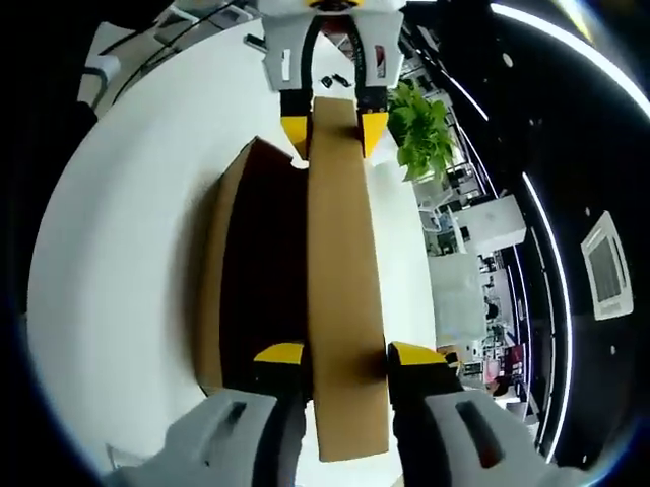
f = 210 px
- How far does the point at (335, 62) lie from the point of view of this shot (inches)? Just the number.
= 33.9
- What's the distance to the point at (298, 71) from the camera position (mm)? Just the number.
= 114
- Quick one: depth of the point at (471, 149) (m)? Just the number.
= 4.188
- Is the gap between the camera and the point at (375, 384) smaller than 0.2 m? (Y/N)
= Y
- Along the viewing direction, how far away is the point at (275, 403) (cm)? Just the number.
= 5.3
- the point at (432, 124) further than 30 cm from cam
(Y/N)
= Y
